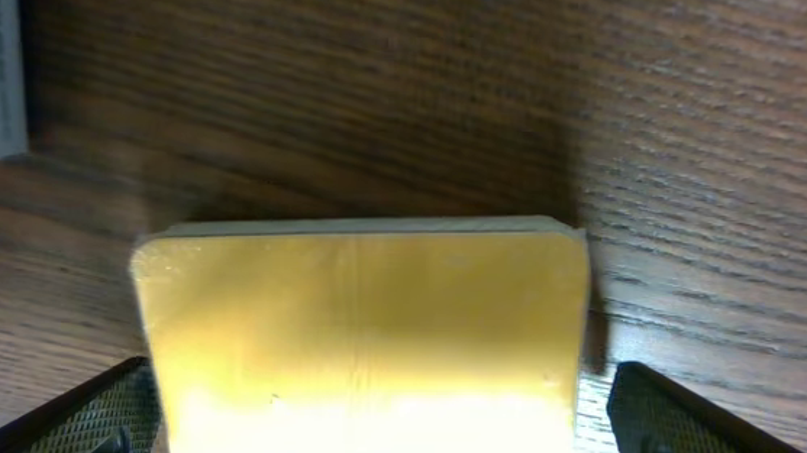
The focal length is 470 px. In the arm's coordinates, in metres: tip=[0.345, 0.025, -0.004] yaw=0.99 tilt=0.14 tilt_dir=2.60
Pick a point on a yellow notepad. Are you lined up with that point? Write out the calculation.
Yellow notepad: at (367, 340)
Going straight down, the gripper lands at: (386, 380)
Offset right in the image ≈ -0.003 m
Offset up in the image ≈ 0.014 m
Image right, in the arm's axes = (cos(yaw), sin(yaw)) = (cos(0.99), sin(0.99)) = (0.549, 0.836)
Image up, in the arm's axes = (-sin(yaw), cos(yaw)) = (-0.836, 0.549)
Move = offset right × image right + offset up × image up = -0.003 × (0.549, 0.836) + 0.014 × (-0.836, 0.549) = (-0.013, 0.005) m
Goal = tip + move = (0.345, 0.025) + (-0.013, 0.005) = (0.332, 0.030) m
Length of the move = √((-0.013)² + 0.005²) = 0.014 m
Lined up (within 0.02 m)? 0.014 < 0.02, so yes
